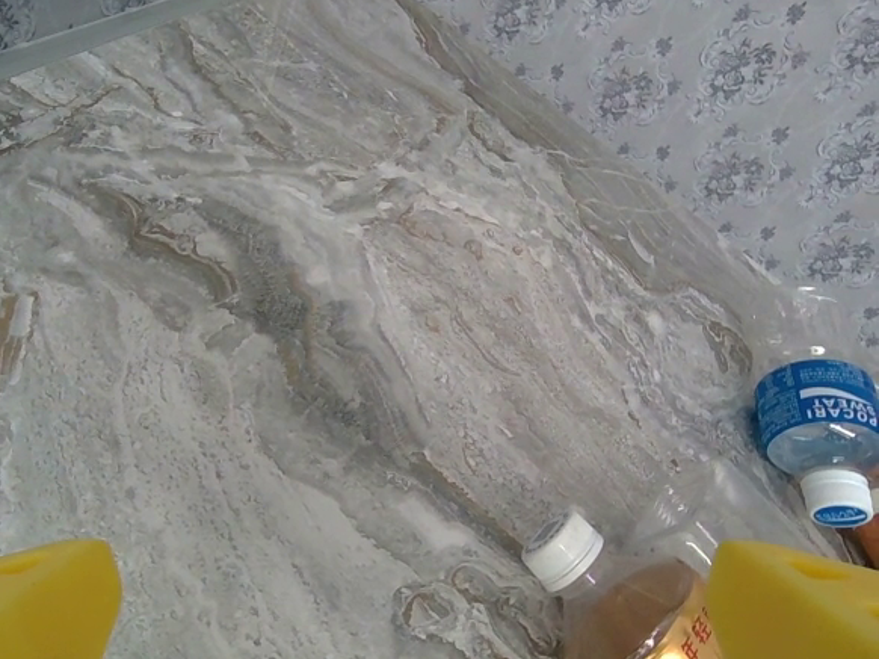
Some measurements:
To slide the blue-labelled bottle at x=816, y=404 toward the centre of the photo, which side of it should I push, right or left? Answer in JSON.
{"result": "right"}
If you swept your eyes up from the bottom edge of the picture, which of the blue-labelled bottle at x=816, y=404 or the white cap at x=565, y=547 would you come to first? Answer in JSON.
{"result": "the white cap"}
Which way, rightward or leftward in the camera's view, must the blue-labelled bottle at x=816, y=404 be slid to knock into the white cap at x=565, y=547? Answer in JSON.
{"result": "leftward"}
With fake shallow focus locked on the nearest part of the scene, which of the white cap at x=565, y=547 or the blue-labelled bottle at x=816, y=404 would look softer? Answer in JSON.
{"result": "the blue-labelled bottle"}
